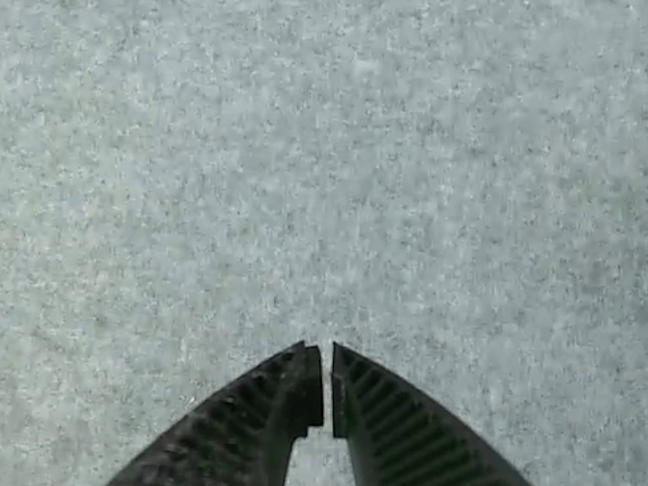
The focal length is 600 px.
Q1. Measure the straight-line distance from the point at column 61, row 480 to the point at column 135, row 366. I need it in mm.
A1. 69 mm

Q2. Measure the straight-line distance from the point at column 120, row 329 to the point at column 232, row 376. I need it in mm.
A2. 68 mm

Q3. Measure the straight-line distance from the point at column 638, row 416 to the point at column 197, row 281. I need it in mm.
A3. 249 mm

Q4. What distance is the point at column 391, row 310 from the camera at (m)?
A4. 0.330 m

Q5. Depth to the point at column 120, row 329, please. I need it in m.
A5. 0.341 m

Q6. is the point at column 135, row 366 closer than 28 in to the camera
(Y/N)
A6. Y

